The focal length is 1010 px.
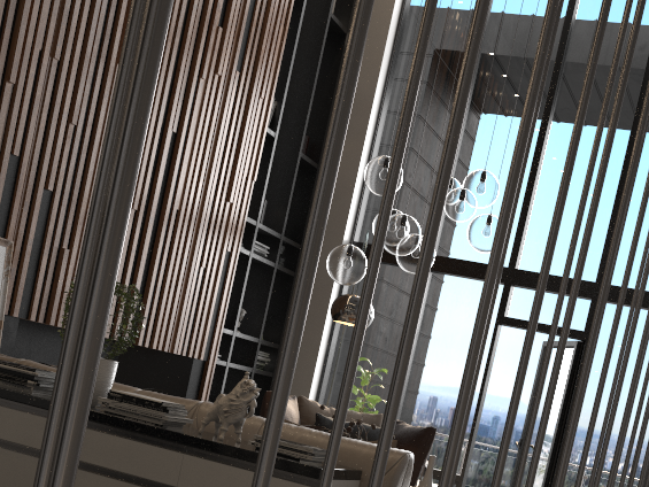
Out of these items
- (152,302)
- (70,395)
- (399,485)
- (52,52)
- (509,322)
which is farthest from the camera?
(509,322)

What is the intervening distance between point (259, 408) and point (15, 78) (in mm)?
4709

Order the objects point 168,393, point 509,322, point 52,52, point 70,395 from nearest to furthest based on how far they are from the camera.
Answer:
point 70,395
point 52,52
point 168,393
point 509,322

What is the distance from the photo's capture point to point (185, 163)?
817 centimetres

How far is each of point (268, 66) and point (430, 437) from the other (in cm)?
346

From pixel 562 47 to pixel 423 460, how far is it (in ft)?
14.5

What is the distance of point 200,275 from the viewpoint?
854 cm

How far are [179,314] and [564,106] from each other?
14.0ft

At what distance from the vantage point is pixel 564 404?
9280mm

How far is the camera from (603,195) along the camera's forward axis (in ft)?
31.5

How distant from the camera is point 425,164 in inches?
410

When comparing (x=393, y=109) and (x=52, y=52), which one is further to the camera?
(x=393, y=109)

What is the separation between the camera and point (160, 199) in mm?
7947

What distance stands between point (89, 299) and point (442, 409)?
31.8 feet

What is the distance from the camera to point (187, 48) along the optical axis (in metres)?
8.00

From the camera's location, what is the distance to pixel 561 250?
9655 mm

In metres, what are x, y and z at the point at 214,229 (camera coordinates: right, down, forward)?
(-0.91, -0.10, 8.66)

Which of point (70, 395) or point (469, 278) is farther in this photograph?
point (469, 278)

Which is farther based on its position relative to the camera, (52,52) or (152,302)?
(152,302)

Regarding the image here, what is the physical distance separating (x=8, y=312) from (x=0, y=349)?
0.24 meters

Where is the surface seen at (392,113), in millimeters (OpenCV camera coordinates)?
(698, -1283, 10690)

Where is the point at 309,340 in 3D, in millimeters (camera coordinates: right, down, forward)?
(-156, 964, 10211)

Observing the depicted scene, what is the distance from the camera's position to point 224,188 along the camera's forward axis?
28.5 feet
